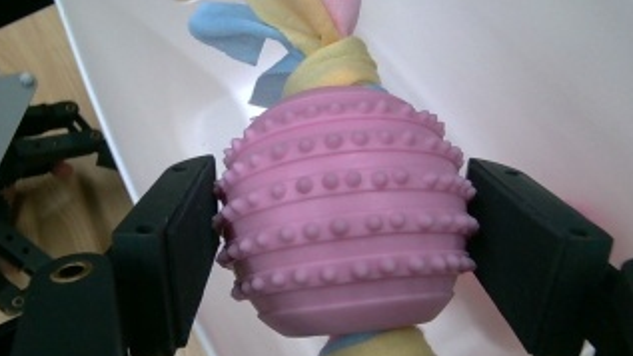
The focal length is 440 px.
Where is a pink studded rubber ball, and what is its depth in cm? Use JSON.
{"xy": [344, 223], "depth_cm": 7.3}
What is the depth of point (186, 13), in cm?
25.8
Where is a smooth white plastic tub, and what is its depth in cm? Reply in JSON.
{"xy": [574, 85], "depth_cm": 19.2}
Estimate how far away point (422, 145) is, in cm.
8.2
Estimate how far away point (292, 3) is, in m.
0.10
